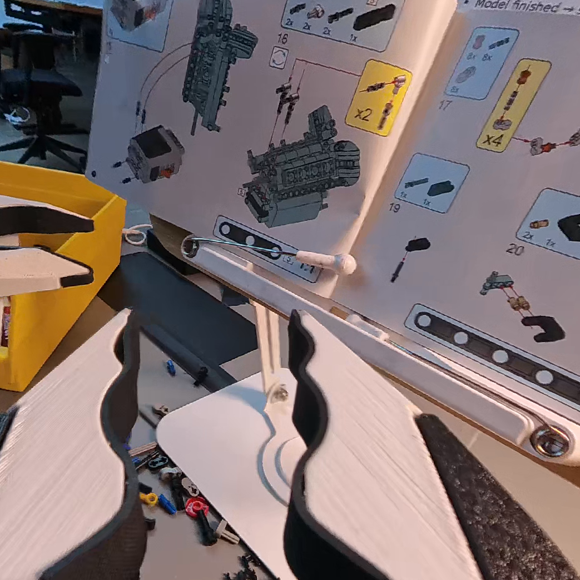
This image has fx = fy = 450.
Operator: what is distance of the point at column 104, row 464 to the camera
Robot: 7.2cm
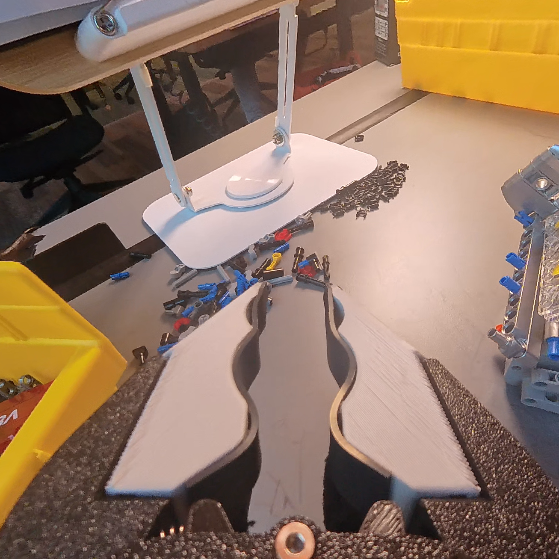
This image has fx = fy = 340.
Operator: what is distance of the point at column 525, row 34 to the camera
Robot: 35.0cm
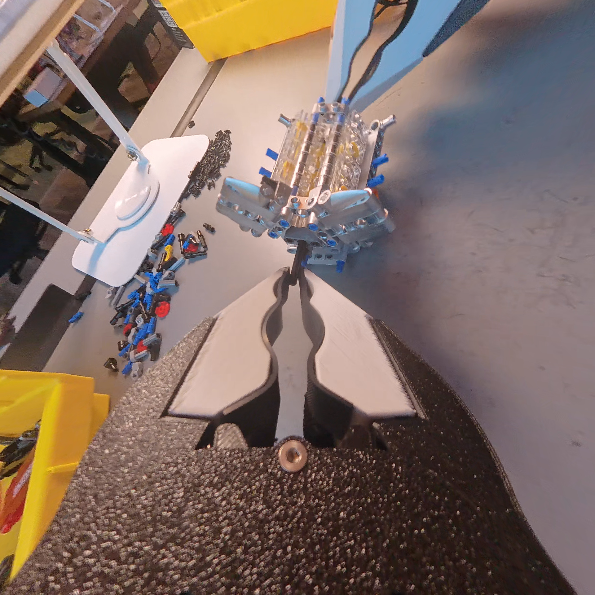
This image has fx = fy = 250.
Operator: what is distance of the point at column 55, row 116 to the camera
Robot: 132.7cm
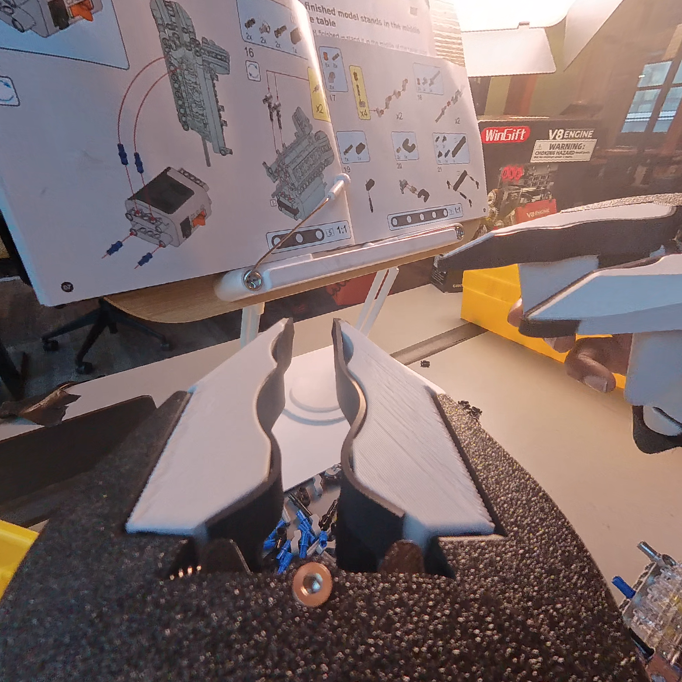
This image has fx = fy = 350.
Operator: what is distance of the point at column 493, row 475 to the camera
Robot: 7.4cm
